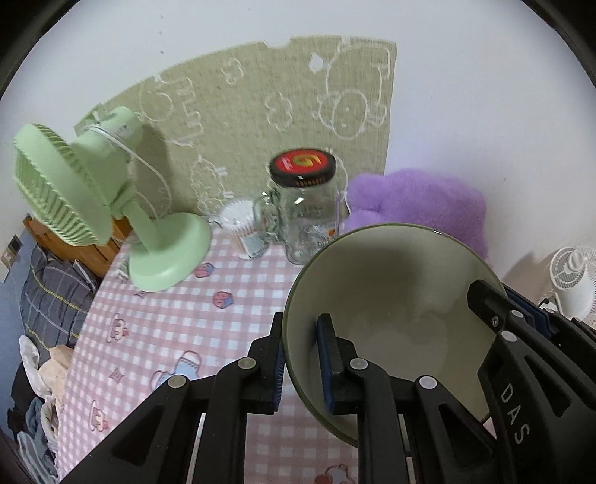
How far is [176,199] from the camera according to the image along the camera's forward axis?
38.6 centimetres

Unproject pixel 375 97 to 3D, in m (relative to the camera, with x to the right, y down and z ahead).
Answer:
(0.092, -0.201, 0.219)

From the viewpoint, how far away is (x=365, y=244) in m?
0.131

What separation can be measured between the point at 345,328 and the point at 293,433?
145 millimetres

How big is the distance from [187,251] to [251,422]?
26.0 cm

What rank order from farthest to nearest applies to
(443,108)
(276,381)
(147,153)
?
1. (147,153)
2. (443,108)
3. (276,381)

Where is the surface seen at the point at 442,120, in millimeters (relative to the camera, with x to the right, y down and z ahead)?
(189, -186, 219)

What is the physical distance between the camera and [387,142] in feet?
0.868

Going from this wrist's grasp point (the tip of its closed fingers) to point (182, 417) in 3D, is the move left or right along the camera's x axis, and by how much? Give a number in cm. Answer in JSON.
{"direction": "left", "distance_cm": 3.6}

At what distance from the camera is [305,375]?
0.092 m

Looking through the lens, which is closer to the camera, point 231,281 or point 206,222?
point 231,281

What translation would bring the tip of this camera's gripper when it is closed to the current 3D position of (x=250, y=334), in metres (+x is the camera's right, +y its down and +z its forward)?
(-0.059, 0.053, 0.128)

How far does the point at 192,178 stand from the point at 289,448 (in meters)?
0.413

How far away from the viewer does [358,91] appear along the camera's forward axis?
0.217m

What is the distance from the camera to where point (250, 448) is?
173 mm

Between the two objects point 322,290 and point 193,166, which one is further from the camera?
point 193,166

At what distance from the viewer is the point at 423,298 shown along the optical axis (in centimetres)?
13.4

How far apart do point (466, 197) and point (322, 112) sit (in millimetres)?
220

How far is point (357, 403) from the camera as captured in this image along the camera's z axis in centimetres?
6.4

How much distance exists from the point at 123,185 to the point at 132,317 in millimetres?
198

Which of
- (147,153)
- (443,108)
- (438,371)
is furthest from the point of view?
(147,153)

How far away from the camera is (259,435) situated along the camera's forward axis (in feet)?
0.599

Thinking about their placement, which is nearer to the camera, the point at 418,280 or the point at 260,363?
the point at 260,363

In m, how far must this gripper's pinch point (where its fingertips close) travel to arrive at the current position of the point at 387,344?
0.061

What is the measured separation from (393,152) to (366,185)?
2.54 inches

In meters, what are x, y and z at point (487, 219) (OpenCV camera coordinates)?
(0.354, -0.077, 0.320)

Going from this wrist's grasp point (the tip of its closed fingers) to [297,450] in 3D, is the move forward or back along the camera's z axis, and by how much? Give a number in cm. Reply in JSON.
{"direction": "forward", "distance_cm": 4.0}
